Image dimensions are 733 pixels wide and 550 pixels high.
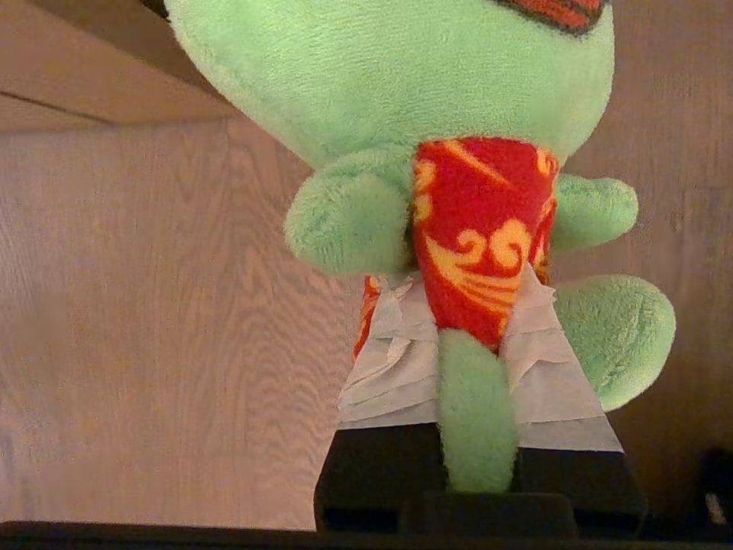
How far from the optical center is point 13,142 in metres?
0.615

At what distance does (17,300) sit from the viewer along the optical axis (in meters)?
0.646

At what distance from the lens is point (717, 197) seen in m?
0.528

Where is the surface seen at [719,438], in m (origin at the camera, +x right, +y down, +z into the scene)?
(0.430, 0.200, 0.560)

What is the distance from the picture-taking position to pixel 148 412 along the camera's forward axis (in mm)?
648

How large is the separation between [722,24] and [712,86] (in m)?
0.066

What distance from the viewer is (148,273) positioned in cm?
61.9

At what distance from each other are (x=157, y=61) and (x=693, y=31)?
0.538 metres

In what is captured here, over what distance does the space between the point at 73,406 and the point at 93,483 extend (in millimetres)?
109

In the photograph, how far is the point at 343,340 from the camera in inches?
23.54

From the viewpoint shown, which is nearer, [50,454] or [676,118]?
[676,118]

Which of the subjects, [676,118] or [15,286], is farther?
[15,286]

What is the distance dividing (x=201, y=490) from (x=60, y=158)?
1.456ft

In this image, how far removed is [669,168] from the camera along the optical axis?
1.741 feet

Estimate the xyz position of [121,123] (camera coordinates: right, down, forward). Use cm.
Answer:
(-26.6, -16.5, 56.5)

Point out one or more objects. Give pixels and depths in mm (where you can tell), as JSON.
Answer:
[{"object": "frog", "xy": [455, 192]}, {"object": "floor", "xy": [111, 305], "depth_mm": 631}]

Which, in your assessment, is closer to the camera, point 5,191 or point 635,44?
point 635,44

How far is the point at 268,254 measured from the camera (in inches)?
23.51
